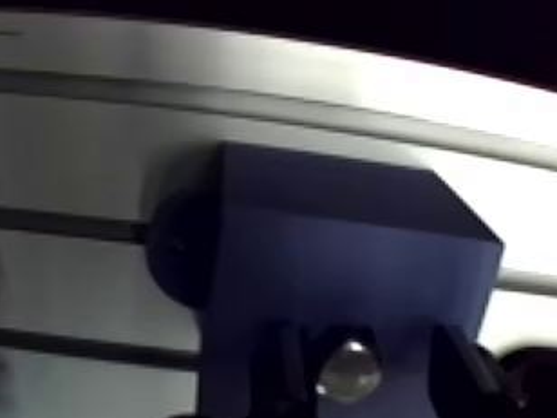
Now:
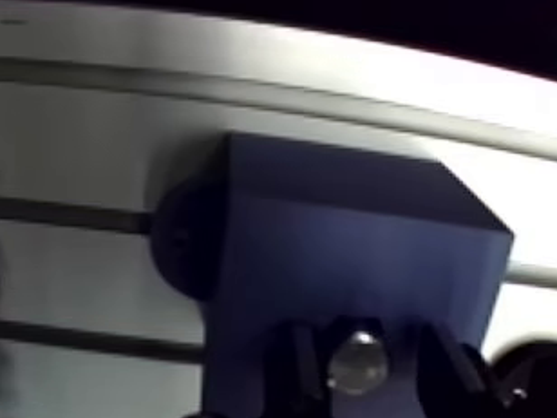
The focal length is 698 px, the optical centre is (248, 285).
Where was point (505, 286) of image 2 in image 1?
[496, 294]
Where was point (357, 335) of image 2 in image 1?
[348, 344]
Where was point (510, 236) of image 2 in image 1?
[500, 245]
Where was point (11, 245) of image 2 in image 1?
[9, 254]
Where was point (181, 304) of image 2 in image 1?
[177, 312]
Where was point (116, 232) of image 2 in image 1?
[112, 241]
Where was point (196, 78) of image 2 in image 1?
[191, 89]
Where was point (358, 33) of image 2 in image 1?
[351, 44]
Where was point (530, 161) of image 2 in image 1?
[522, 170]
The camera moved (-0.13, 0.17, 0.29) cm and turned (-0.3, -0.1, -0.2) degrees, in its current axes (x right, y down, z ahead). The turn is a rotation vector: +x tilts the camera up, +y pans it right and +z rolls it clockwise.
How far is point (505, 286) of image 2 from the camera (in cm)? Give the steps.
Match in image 1: (496, 294)
Lens distortion: too large to triangulate
Depth by eye: about 25.6 cm
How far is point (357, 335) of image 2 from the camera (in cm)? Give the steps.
Match in image 1: (348, 344)
Lens distortion: small
Corrected for the turn = (348, 344) rotated by (0.3, 0.1, 0.2) degrees = (349, 341)
Shift in x = 349 - 357 = -8 px, too small to triangulate
Depth by eye: about 17.5 cm
